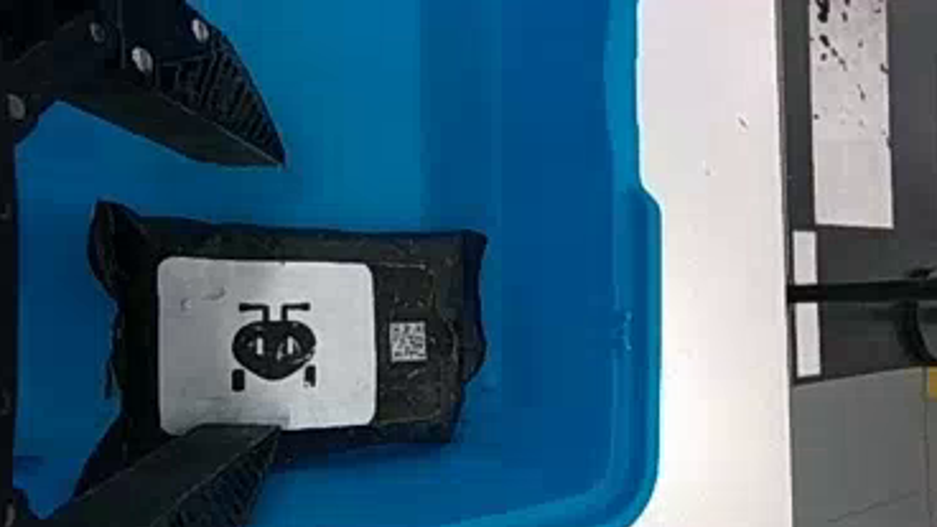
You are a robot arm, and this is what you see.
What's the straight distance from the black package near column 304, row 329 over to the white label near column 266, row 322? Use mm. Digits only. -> 12
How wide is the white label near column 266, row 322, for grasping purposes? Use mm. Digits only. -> 65
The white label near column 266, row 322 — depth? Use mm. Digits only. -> 175
